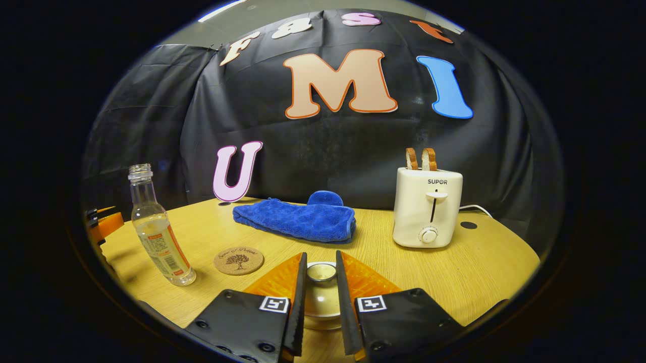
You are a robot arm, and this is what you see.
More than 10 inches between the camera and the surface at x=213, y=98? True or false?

true

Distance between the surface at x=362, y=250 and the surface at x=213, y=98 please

approximately 44 inches

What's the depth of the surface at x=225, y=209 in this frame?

approximately 21 inches

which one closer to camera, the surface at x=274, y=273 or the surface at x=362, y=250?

the surface at x=274, y=273

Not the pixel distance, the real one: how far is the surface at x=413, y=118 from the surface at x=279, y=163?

approximately 21 inches

